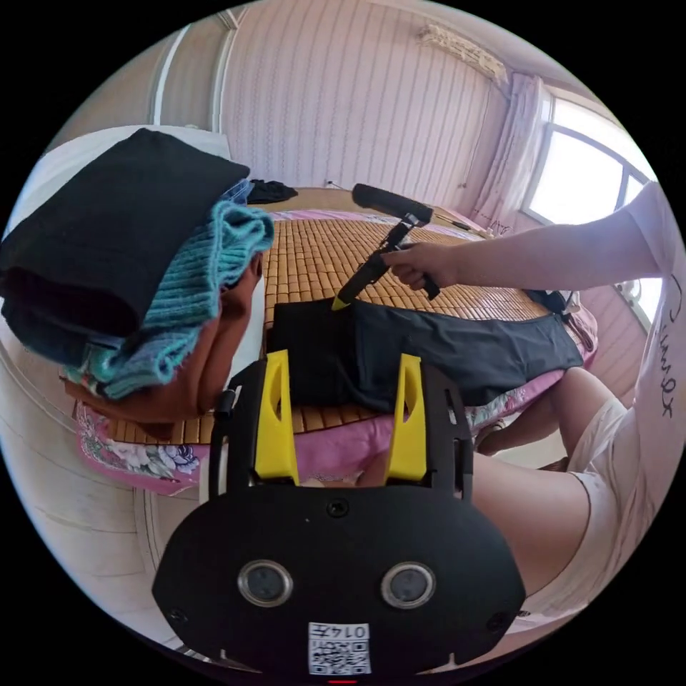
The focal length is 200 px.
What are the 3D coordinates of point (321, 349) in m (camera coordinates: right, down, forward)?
(-0.040, 0.000, 0.322)

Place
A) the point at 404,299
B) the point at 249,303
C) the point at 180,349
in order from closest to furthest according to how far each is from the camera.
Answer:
1. the point at 180,349
2. the point at 249,303
3. the point at 404,299

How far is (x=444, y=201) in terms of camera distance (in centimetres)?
178.6

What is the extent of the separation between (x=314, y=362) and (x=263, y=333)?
0.123 m

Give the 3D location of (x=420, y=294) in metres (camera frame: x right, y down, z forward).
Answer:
(0.197, -0.145, 0.503)

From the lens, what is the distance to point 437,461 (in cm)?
6.2

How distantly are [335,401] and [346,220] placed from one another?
897mm

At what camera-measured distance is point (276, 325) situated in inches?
13.28

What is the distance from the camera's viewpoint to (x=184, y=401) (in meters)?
0.122

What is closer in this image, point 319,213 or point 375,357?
point 375,357

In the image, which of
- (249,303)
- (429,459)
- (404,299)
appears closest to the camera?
(429,459)

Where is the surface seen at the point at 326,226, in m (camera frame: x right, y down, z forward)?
(-0.086, -0.530, 0.771)

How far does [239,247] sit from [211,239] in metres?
0.058

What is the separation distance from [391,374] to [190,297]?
282 millimetres

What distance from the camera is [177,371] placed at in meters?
0.119

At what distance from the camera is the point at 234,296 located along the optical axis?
7.17 inches

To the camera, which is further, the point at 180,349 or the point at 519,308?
the point at 519,308

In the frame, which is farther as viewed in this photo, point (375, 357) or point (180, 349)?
point (375, 357)

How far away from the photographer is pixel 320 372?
300 millimetres

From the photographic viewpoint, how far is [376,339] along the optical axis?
0.346m

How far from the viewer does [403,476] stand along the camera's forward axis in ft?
0.194

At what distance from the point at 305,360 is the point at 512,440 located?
86.7 cm

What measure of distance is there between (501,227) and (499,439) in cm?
226.6
